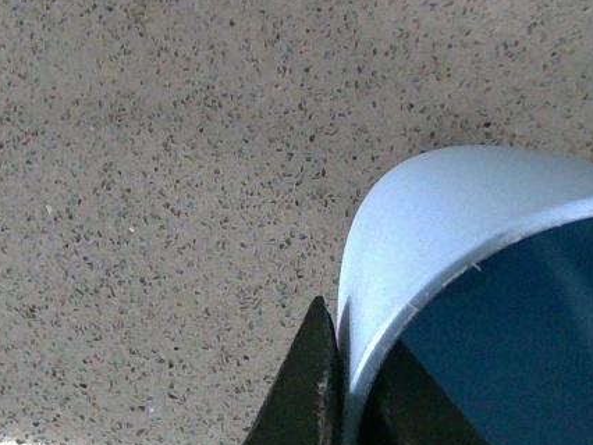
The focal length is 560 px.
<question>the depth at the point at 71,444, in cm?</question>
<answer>23.1 cm</answer>
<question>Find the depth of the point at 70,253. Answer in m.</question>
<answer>0.232 m</answer>
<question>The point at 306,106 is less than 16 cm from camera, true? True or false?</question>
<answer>false</answer>
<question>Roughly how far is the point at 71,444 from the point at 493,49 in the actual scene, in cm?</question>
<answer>23.2 cm</answer>
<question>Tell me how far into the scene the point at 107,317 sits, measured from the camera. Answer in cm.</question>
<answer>22.9 cm</answer>
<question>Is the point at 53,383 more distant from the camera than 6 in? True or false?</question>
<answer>true</answer>
